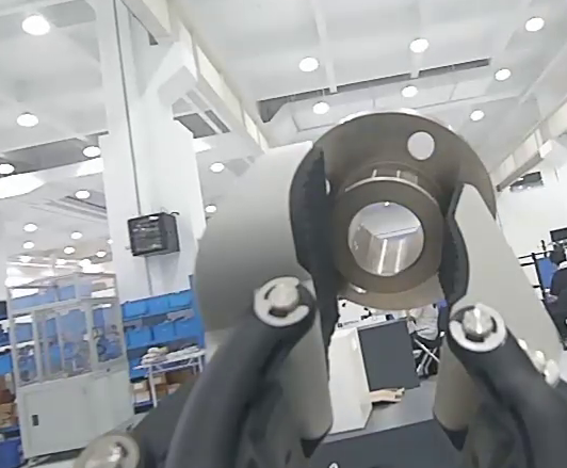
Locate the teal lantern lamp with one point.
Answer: not visible
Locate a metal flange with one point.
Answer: column 371, row 150
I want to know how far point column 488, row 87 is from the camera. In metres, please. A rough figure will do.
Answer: 7.7 m
